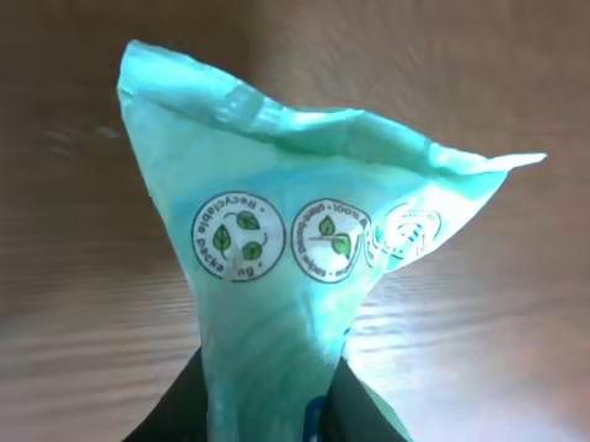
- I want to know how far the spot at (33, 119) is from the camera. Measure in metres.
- Its depth is about 0.100 m.
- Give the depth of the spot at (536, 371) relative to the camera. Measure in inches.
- It's roughly 10.8 in from the lens.
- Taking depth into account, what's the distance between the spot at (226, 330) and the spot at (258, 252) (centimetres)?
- I get 1.5 cm.
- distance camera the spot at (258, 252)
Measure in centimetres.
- It's 7.2 cm away.
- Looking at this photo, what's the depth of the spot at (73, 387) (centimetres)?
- Roughly 13.5 cm from the viewpoint.
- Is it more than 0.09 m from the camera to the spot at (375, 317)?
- Yes
